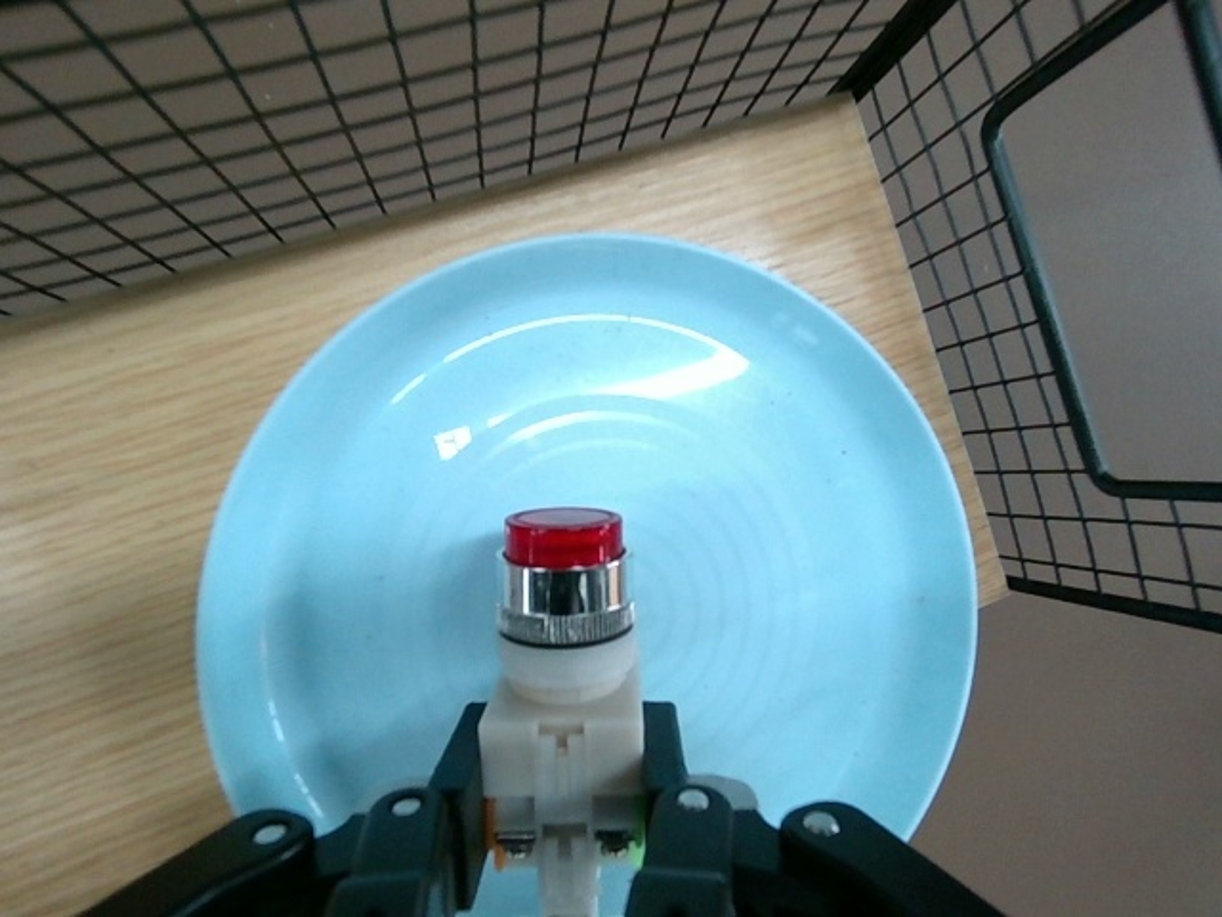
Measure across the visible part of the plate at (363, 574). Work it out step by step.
True size ≈ 18.8 cm
Edge pixels: (213, 531), (969, 538)
Size in the image = sqrt((969 - 213)^2 + (538 - 531)^2) = 756 px
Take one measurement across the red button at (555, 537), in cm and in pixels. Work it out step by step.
True size ≈ 2.3 cm
Edge pixels: (505, 537), (623, 537)
Size in the image = 623 - 505 = 118 px
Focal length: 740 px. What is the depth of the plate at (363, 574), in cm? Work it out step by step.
Depth = focal length * true size / size in the image = 740 * 18.8 / 756 = 18.4 cm
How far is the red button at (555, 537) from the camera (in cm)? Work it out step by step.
Depth = focal length * true size / size in the image = 740 * 2.3 / 118 = 14.4 cm
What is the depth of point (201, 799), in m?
0.18
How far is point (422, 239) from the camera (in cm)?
18.6
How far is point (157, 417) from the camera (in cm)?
17.5
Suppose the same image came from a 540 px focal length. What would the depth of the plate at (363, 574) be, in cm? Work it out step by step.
Depth = focal length * true size / size in the image = 540 * 18.8 / 756 = 13.4 cm
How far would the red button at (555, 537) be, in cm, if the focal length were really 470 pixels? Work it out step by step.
Depth = focal length * true size / size in the image = 470 * 2.3 / 118 = 9.2 cm
